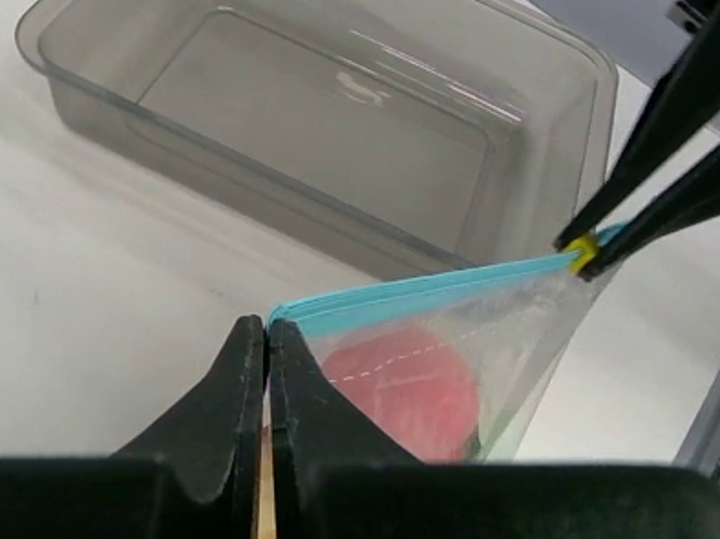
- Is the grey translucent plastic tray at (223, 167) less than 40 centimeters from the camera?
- no
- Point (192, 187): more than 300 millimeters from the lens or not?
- yes
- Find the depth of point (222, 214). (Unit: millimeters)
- approximately 534 millimeters
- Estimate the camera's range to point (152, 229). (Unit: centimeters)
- approximately 50.8 centimeters
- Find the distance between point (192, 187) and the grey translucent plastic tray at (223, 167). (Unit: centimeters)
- approximately 7.4 centimeters
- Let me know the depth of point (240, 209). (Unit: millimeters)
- approximately 534 millimeters
